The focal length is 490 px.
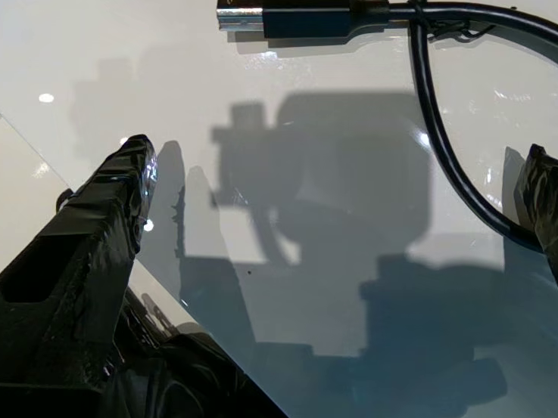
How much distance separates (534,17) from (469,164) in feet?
0.137

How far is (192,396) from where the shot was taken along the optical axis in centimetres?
23.9

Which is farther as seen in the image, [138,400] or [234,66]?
[138,400]

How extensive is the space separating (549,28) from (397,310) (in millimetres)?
87

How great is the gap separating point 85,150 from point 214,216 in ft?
0.148

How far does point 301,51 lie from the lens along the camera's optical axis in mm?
140

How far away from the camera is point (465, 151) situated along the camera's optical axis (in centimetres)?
13.7

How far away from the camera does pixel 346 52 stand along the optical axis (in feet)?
0.455

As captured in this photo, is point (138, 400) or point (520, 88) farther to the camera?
point (138, 400)

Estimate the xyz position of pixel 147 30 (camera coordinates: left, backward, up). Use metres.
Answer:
(0.040, -0.147, 0.054)

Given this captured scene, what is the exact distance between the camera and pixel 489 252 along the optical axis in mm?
138

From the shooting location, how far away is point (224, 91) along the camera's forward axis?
0.145m

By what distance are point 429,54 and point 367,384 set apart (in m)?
0.098

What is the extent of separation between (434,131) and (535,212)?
0.109 ft

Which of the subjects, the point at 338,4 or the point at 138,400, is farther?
the point at 138,400

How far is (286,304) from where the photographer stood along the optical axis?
148mm

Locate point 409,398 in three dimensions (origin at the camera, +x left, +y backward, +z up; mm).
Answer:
(-39, -146, -56)

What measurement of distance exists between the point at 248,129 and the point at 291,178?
1.9 centimetres

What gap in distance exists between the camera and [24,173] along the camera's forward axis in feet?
0.985

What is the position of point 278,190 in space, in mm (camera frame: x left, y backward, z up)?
(0, -145, 5)

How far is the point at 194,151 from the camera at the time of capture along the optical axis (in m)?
0.148
